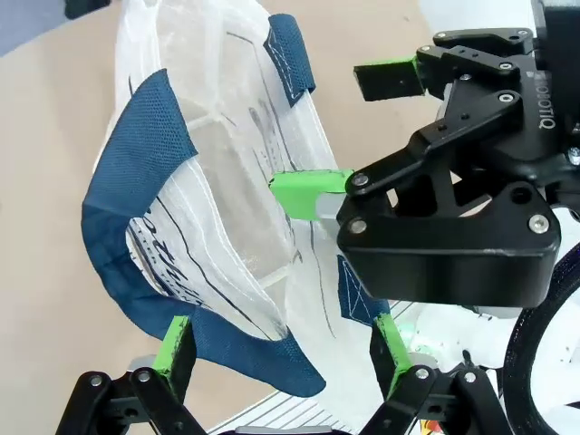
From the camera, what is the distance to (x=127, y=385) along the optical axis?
0.296 ft

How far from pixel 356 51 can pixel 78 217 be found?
18.93 inches

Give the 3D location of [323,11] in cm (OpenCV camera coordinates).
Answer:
(5.6, -34.6, 46.0)

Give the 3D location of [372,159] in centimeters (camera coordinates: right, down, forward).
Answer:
(13.0, -10.0, 50.1)

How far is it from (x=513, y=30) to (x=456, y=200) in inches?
4.48

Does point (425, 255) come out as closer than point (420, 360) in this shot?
Yes

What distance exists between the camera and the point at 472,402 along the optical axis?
0.250 ft

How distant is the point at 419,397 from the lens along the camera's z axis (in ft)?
0.264

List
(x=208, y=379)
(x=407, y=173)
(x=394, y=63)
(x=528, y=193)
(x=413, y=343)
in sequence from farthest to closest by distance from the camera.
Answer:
1. (x=413, y=343)
2. (x=208, y=379)
3. (x=394, y=63)
4. (x=407, y=173)
5. (x=528, y=193)

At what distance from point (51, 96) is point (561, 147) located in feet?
1.511

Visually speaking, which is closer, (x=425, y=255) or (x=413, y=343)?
(x=425, y=255)

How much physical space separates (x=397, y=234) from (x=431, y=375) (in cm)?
5.0

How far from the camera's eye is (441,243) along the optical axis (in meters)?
0.072

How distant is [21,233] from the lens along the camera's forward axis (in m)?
0.299

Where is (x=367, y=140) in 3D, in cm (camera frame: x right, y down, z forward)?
(12.3, -13.0, 49.8)

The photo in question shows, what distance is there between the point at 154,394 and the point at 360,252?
0.072 m

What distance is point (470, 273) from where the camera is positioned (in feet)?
0.229

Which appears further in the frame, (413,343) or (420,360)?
(413,343)

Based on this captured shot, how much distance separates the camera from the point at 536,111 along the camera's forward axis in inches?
3.22

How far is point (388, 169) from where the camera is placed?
0.095 meters

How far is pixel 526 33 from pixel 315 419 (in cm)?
56.3

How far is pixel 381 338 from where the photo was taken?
12.0cm

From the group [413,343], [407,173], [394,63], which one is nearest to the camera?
[407,173]
